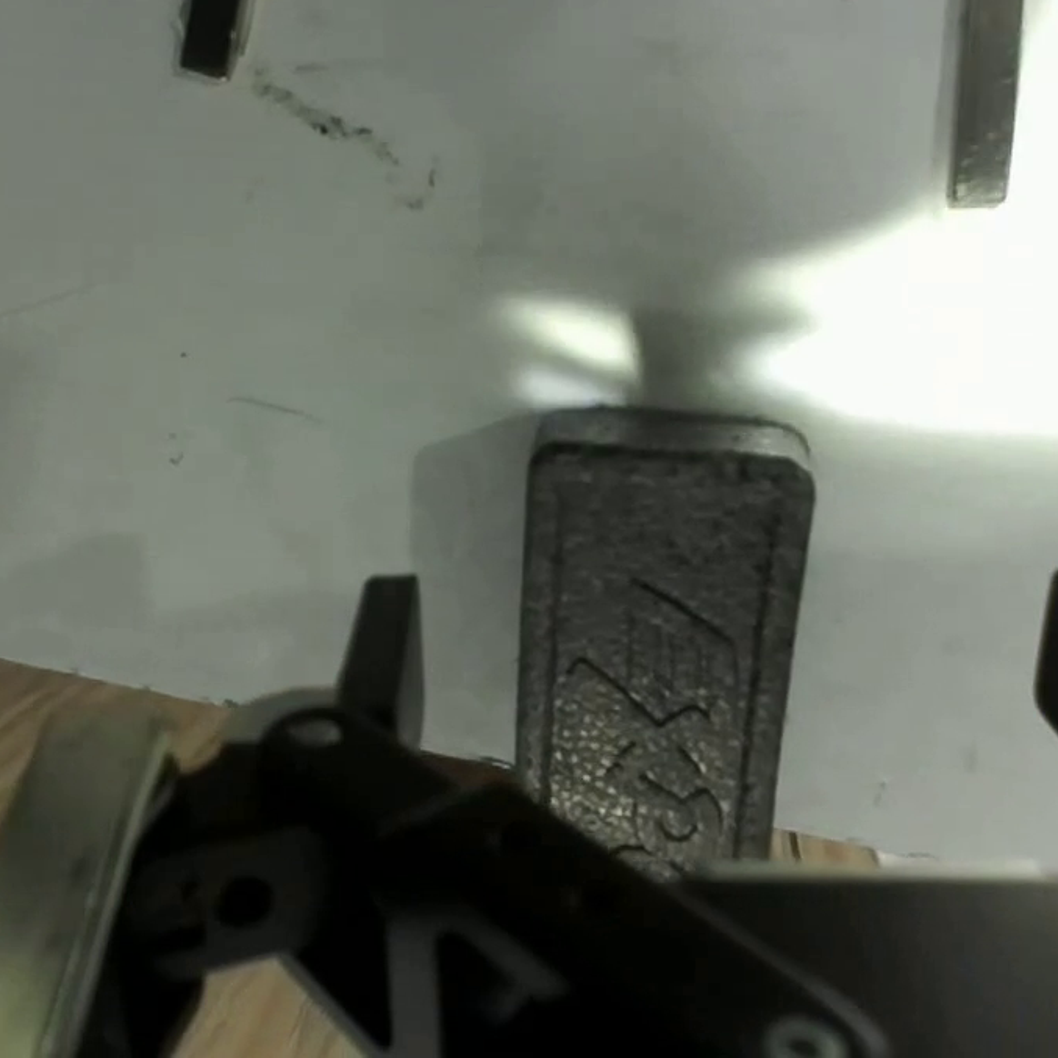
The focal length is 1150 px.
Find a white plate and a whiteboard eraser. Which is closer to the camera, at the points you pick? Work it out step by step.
White plate: pixel (189, 403), depth ≈ 24.0 cm
Whiteboard eraser: pixel (666, 557), depth ≈ 20.3 cm
Depths: 20.3 < 24.0
Closer to the camera: whiteboard eraser
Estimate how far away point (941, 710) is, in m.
0.23
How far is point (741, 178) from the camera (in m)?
0.21
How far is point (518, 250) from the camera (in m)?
0.22
